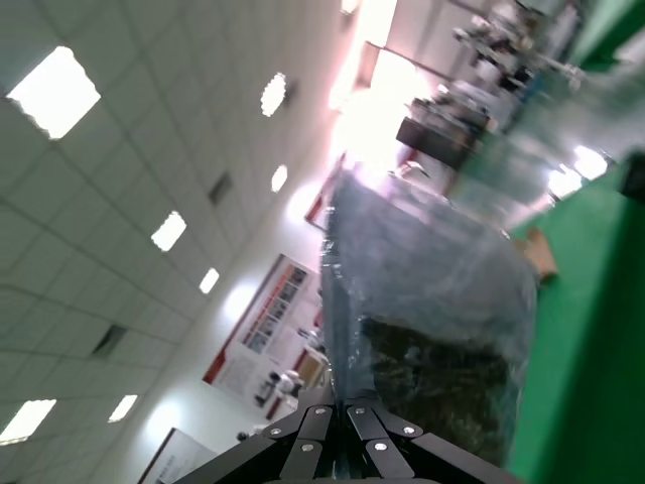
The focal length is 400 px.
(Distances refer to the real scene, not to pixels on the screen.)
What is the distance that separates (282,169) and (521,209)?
5.294 metres

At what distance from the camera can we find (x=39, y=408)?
187.09 inches

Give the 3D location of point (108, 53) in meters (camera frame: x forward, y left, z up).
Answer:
(3.238, 1.750, 1.542)

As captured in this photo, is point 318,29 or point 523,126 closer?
point 523,126

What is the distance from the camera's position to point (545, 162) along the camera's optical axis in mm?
4330

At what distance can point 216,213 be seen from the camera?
259.96 inches

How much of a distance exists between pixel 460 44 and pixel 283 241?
5539mm

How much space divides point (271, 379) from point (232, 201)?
3.504m

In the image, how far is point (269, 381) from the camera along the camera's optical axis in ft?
25.023

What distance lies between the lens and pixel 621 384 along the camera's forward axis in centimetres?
67.8

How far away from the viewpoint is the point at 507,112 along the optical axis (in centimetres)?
628.5

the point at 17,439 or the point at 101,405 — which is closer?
the point at 17,439

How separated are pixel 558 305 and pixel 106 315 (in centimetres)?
546.8

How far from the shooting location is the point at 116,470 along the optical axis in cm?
697.9

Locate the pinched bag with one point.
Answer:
(433,272)

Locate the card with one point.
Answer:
(444, 388)

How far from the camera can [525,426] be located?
2.360ft

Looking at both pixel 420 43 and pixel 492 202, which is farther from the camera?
pixel 420 43

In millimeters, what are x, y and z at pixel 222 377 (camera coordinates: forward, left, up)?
(7632, 1890, -2656)
